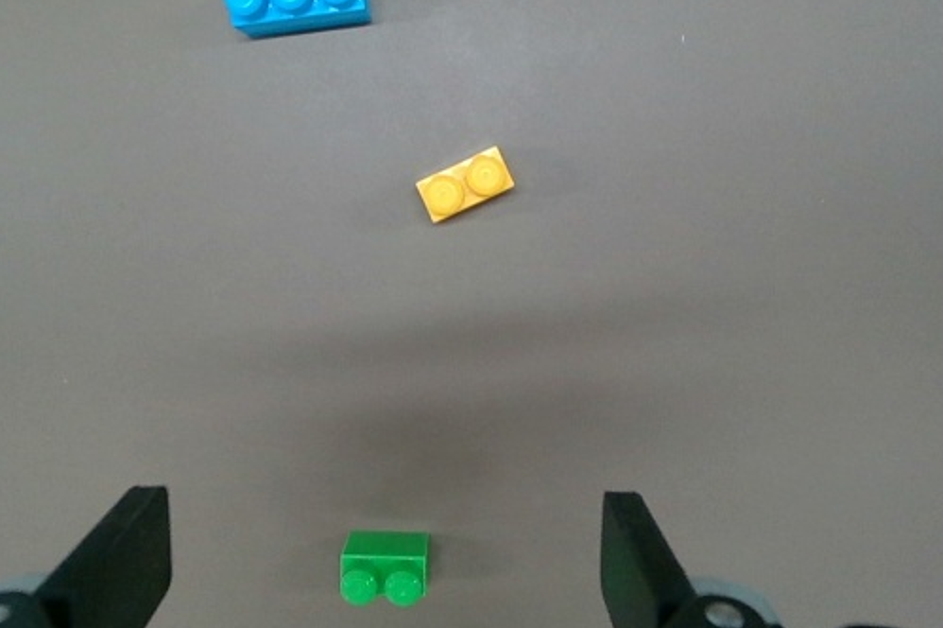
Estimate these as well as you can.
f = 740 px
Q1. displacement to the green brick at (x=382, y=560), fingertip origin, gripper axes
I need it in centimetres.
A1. Left by 3.0 cm, then down by 21.0 cm, then forward by 34.7 cm.

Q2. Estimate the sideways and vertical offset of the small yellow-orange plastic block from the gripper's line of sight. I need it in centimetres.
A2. Right by 2.7 cm, then up by 6.0 cm.

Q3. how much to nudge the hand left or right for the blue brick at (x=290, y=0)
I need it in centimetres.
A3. Left by 8.9 cm.

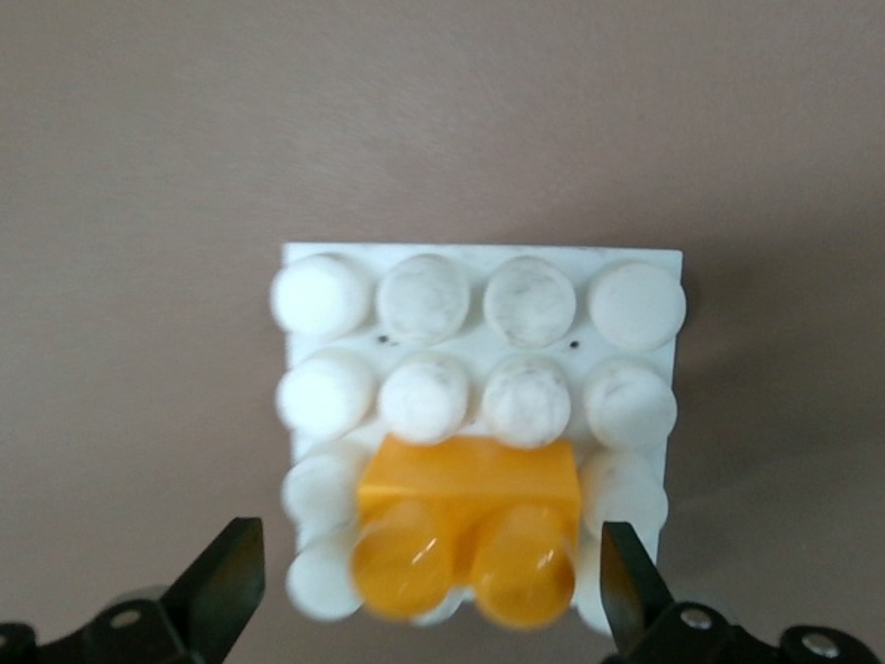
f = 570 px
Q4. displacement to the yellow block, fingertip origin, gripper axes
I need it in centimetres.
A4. Right by 1.2 cm, then up by 1.1 cm, then back by 1.2 cm.

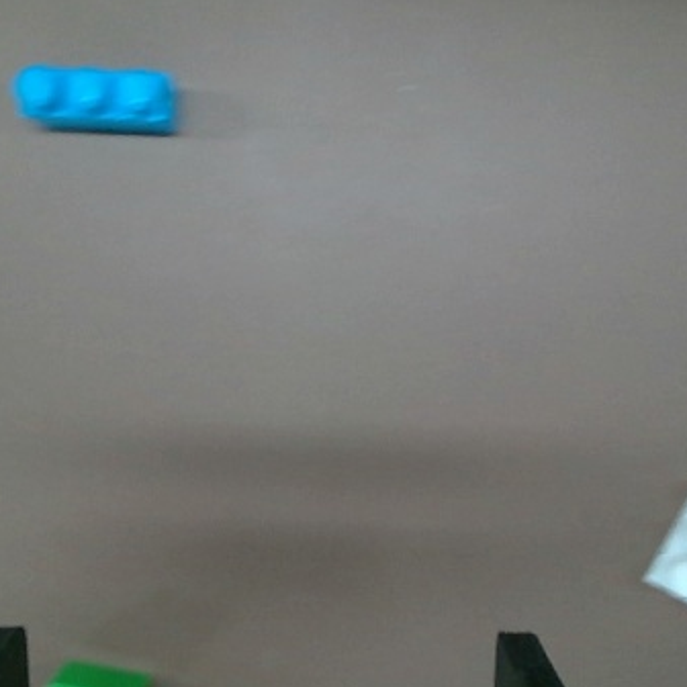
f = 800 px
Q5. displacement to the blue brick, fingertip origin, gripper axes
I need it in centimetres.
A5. Left by 14.7 cm, then up by 19.1 cm, then forward by 35.9 cm.

